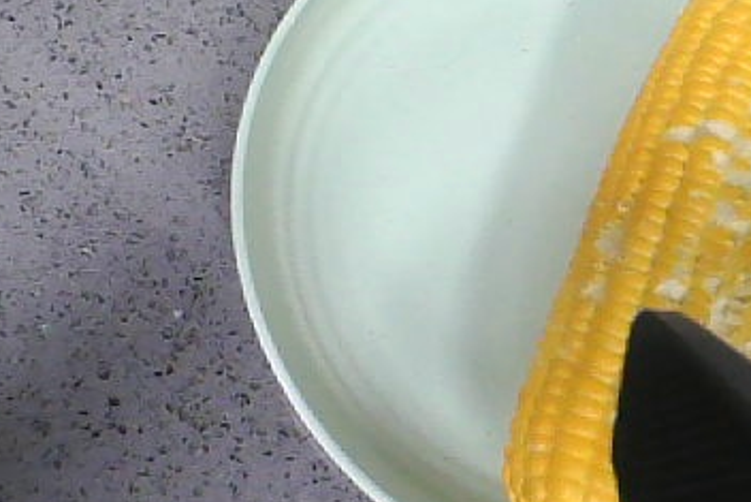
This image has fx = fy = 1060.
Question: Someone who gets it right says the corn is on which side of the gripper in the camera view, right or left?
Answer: Right

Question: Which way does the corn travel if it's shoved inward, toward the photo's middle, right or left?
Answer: Left

